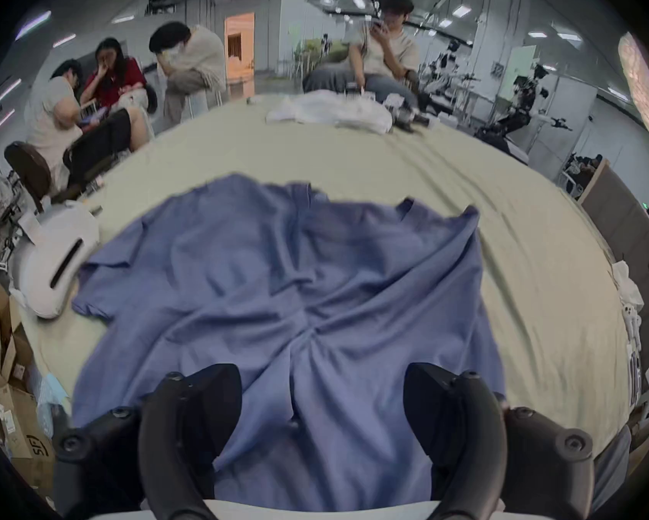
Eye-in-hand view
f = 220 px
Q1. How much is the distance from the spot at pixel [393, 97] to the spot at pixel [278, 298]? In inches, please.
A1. 30.8 inches or so.

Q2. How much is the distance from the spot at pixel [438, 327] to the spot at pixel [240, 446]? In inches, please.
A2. 7.9 inches or so.

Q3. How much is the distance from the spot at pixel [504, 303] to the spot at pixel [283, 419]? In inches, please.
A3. 11.0 inches or so.

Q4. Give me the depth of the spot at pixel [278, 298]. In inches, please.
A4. Its depth is about 7.5 inches.

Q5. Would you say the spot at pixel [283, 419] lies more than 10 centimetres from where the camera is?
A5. yes

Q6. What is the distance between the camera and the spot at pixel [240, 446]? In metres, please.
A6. Roughly 0.111 metres from the viewpoint.

